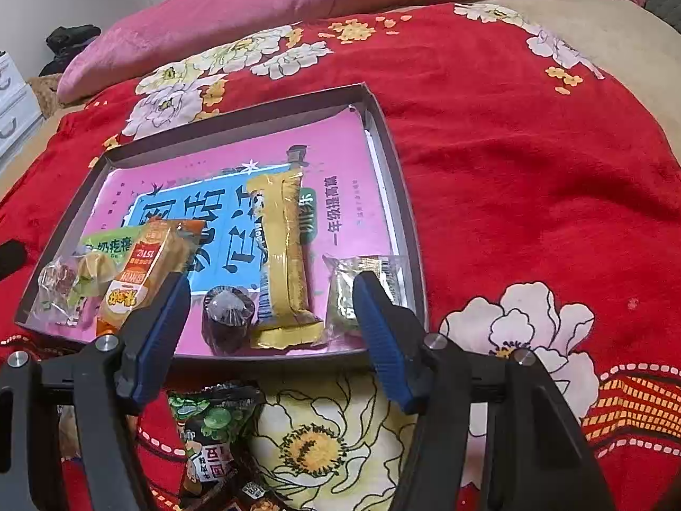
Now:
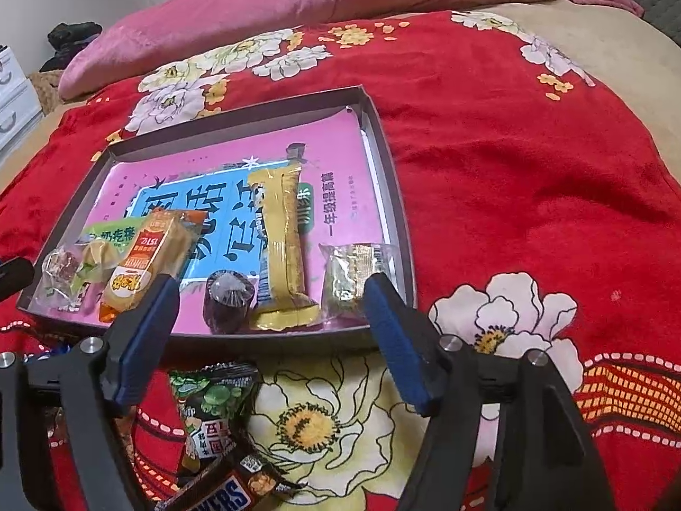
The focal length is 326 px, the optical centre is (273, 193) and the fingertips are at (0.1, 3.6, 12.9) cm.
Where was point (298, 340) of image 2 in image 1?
[302, 360]
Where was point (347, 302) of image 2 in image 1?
[353, 321]
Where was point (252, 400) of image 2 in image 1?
[254, 422]
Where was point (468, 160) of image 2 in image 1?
[477, 160]
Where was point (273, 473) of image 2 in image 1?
[275, 500]
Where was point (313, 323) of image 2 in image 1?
[317, 342]
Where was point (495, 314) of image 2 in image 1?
[510, 329]
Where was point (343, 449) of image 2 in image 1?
[349, 472]
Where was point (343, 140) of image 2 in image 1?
[347, 141]
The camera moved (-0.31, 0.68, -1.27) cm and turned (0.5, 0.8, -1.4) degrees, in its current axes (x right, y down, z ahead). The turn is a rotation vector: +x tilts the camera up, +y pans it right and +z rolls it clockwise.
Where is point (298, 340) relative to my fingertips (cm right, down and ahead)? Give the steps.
Same point in image 1: (302, 360)
Lens distortion: too large to triangulate
Depth: about 14.6 cm
Right of the camera: about 1.2 cm
Down from the camera: about 7.1 cm
From the fingertips = (right, down, depth) - fingertips = (1.2, 7.1, 14.6) - (0.1, 3.6, 12.9) = (1.1, 3.5, 1.7) cm
If I closed now, would that point be between the fingertips? no
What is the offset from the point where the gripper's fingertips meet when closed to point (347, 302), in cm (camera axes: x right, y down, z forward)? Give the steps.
Same point in image 1: (353, 321)
Lens distortion: too large to triangulate
Depth: about 15.3 cm
Right of the camera: about 3.7 cm
Down from the camera: about 5.4 cm
From the fingertips = (right, down, depth) - fingertips = (3.7, 5.4, 15.3) - (0.1, 3.6, 12.9) = (3.6, 1.8, 2.4) cm
If I closed now, would that point be between the fingertips? no
